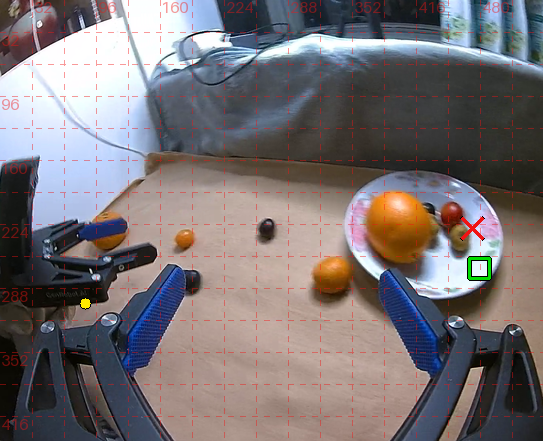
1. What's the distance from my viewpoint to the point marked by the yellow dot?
0.130m
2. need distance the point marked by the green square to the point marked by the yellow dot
0.327m
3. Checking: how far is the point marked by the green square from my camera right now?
0.170m
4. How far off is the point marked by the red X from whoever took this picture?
0.209m
